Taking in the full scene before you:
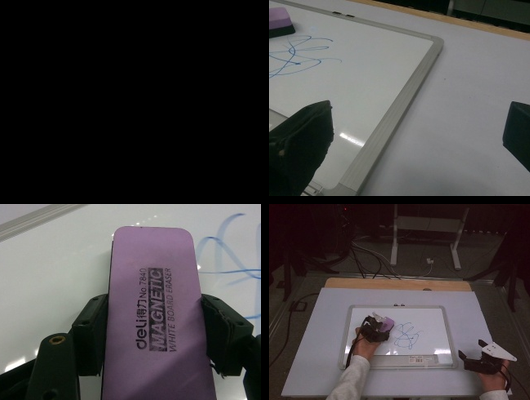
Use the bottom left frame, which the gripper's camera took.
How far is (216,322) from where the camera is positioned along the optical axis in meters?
0.073

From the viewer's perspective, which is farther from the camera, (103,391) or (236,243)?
(236,243)

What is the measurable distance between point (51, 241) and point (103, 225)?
0.046 meters

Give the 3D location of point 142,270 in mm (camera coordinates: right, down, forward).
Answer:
(6, -16, 92)

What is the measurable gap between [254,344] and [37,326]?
12.6 centimetres

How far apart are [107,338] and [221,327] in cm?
4.8

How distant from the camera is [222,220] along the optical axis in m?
0.154

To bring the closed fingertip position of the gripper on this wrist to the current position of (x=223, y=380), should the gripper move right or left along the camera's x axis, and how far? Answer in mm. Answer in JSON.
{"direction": "right", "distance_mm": 41}

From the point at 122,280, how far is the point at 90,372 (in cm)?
4.5

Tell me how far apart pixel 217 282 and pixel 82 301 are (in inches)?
3.98

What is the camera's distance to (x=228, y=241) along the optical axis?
0.144 meters

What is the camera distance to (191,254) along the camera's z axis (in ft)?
0.317

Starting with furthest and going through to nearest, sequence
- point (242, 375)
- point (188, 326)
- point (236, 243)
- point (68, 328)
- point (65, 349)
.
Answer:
point (236, 243), point (68, 328), point (242, 375), point (188, 326), point (65, 349)

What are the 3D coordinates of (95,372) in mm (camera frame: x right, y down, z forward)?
(-14, 29, 73)

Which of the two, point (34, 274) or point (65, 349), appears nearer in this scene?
point (65, 349)

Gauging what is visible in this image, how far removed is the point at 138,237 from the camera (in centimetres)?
10.1

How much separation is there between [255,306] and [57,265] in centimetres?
15.2

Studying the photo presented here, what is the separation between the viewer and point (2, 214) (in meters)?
0.176

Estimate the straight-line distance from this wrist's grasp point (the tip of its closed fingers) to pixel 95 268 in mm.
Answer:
60

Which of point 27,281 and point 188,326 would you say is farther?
point 27,281

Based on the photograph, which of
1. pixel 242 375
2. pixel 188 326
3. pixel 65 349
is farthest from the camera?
pixel 242 375

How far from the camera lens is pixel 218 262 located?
137mm

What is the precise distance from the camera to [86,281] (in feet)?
0.448

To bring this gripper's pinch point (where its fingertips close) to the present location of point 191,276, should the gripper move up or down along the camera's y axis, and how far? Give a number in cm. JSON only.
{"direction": "up", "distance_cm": 2.1}

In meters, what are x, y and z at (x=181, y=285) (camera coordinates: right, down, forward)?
(0.026, -0.009, 0.089)

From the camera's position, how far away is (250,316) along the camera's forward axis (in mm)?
119

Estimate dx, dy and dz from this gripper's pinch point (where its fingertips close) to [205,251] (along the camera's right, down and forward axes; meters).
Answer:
(0.048, -0.048, 0.029)
